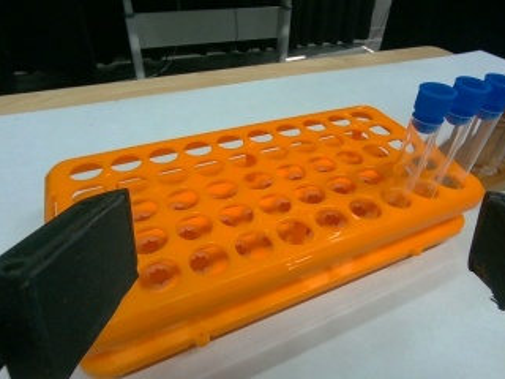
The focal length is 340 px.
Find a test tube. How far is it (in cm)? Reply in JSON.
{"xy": [436, 97], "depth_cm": 15.0}
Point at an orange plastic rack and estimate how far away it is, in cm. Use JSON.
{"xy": [269, 225], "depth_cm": 17.6}
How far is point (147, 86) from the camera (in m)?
0.451
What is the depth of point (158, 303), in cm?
13.9
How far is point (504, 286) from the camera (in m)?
0.076
